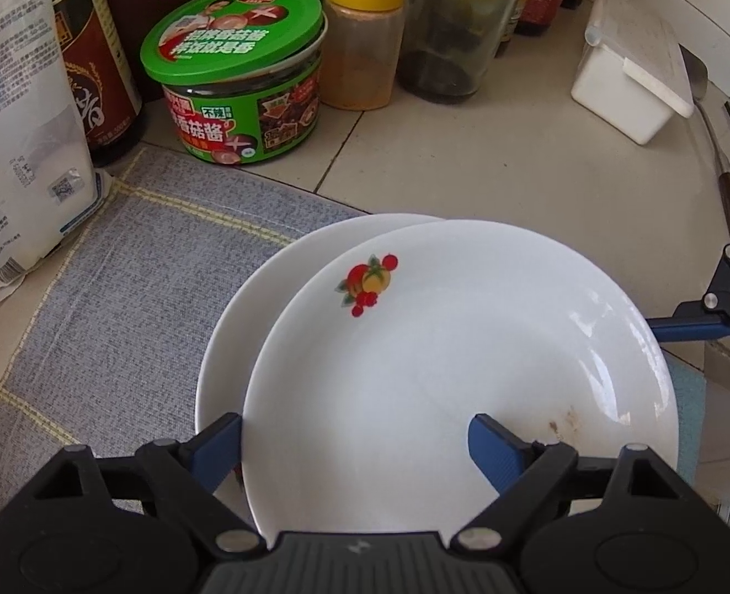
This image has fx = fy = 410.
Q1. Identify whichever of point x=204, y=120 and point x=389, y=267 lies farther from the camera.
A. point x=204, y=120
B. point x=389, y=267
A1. A

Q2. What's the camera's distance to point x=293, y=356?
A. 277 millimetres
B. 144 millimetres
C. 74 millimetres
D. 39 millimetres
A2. B

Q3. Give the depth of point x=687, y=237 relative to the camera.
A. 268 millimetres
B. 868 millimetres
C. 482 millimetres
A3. A

